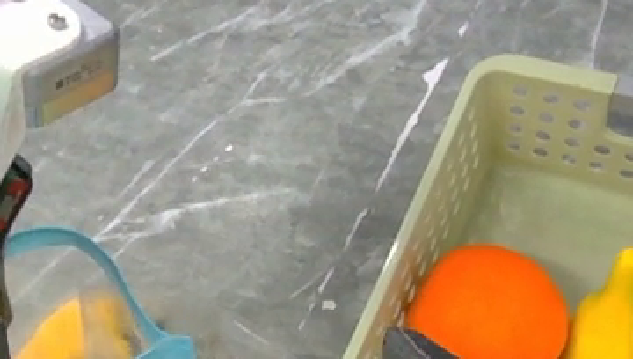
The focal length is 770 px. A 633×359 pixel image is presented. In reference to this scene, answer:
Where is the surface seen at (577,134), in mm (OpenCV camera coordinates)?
(129, -21, 403)

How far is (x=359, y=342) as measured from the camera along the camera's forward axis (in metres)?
0.334

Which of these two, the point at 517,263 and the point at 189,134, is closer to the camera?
the point at 517,263

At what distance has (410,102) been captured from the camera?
49.0 cm

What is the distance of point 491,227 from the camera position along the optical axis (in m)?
0.439

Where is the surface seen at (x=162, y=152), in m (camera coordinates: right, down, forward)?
(-0.104, -0.018, 0.505)

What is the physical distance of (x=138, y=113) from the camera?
0.524 m

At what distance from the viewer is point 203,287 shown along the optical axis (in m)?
0.452

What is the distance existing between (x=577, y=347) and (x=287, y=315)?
155mm

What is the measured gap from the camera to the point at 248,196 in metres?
0.477

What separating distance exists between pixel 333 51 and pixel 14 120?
0.311 metres

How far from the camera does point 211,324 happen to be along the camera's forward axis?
43.9cm

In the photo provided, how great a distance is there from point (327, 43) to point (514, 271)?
228 millimetres

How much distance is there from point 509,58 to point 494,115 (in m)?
0.037

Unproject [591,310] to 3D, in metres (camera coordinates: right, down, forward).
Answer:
(0.124, 0.060, 0.360)

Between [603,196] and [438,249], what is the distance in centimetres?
10.1

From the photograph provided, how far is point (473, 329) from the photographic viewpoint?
34.2 cm

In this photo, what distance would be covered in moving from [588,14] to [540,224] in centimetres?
14.6

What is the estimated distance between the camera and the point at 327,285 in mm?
439
